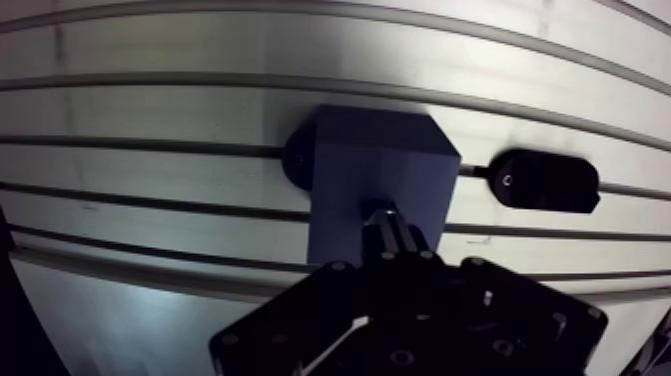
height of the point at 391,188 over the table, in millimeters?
70
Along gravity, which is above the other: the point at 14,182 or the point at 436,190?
point at 436,190
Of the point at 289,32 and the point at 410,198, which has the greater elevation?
point at 410,198
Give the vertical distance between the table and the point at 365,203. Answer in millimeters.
70
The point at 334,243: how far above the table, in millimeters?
71
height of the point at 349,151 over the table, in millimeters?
69
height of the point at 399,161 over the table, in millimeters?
69
